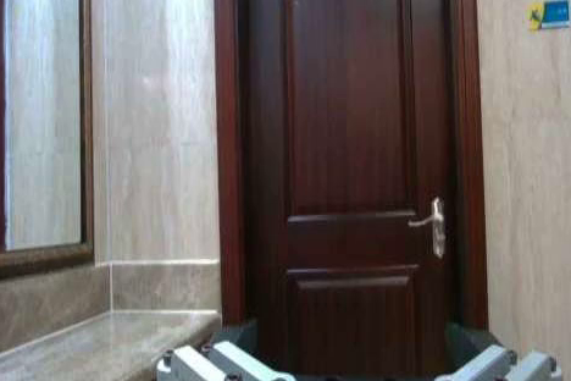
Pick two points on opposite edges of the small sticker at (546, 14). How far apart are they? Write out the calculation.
True size ~ 12.2 cm
Edge pixels: (528, 16), (568, 13)
Apparent size = sqrt((568 - 528)**2 + (16 - 13)**2) = 40 px
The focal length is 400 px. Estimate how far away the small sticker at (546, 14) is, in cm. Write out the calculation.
Distance = focal length * true size / apparent size = 400 * 12.2 / 40 = 122.0 cm
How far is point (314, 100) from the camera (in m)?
1.37
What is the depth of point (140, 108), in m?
1.31
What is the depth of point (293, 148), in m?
1.37
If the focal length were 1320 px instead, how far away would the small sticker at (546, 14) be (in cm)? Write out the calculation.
Distance = focal length * true size / apparent size = 1320 * 12.2 / 40 = 402.6 cm
